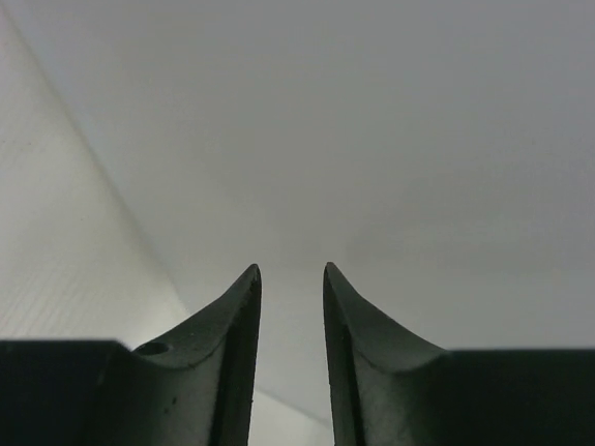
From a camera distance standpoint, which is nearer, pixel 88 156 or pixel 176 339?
pixel 176 339

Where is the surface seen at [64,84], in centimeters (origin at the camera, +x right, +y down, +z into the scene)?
(-13.2, -7.8, 22.6)

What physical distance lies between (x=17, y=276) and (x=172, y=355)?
203 millimetres

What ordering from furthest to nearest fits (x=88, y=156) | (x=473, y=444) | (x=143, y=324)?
(x=143, y=324) → (x=88, y=156) → (x=473, y=444)

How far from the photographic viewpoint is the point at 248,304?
0.11m

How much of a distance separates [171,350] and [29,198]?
7.83 inches

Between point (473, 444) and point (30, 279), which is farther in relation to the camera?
point (30, 279)

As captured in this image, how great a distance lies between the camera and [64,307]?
241 millimetres

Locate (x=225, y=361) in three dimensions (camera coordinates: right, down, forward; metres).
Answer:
(-0.013, 0.026, 0.075)

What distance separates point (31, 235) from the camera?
22.5 centimetres

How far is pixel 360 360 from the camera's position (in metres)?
0.07

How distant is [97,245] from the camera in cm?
25.2

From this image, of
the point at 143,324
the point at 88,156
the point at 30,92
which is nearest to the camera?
the point at 30,92

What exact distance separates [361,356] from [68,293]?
229mm

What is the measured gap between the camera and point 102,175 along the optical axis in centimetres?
25.1

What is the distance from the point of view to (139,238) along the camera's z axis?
0.27m

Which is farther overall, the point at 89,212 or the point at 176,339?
the point at 89,212

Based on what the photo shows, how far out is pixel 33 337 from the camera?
9.01 inches

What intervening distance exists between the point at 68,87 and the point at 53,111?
0.053ft

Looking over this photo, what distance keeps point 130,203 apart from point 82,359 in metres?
0.25

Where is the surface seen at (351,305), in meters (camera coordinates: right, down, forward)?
(0.013, 0.021, 0.102)

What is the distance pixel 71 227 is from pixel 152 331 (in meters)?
0.09

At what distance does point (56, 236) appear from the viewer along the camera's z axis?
0.768 feet
